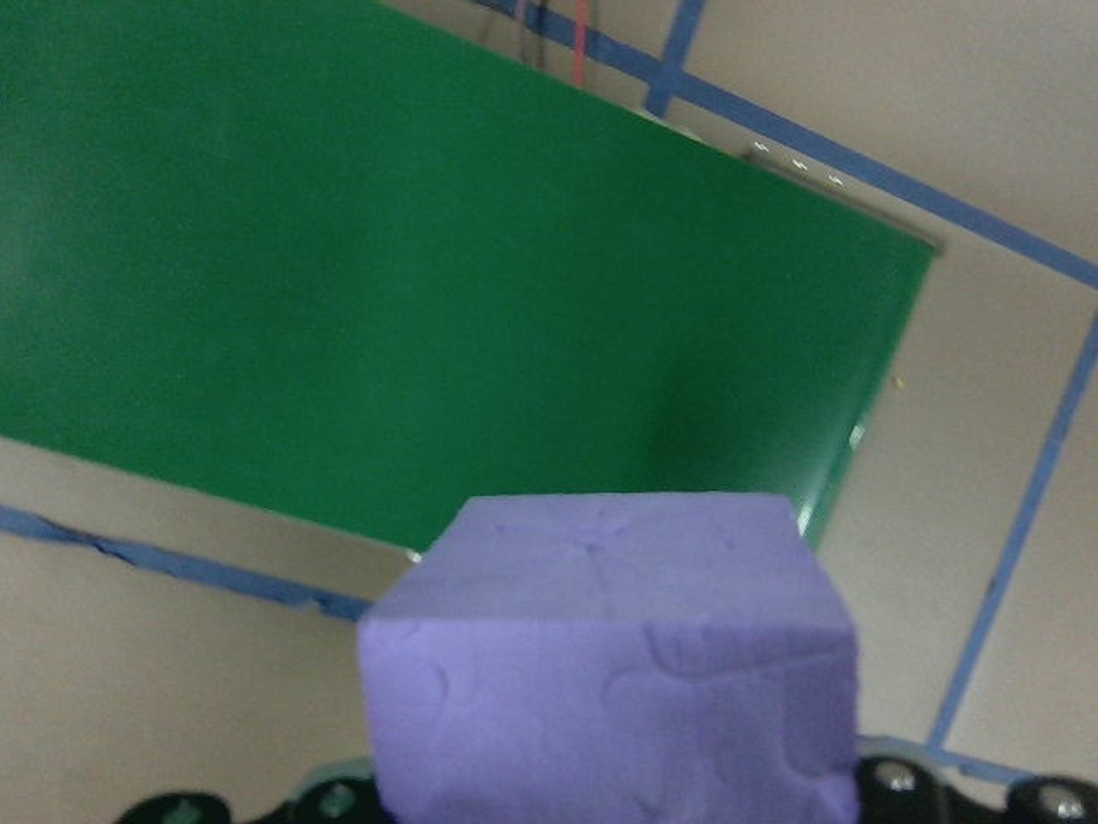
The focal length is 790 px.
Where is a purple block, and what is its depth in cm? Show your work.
Pixel: (601, 660)
Endpoints: (361, 658), (855, 658)
Span in the image = 855 - 361 = 494 px
Real span ≈ 6.5 cm
Distance = focal length · real span / span in the image = 790 · 6.5 / 494 = 10.4 cm
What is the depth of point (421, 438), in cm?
23.9
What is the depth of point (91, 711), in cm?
30.1
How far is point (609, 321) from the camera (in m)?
0.247
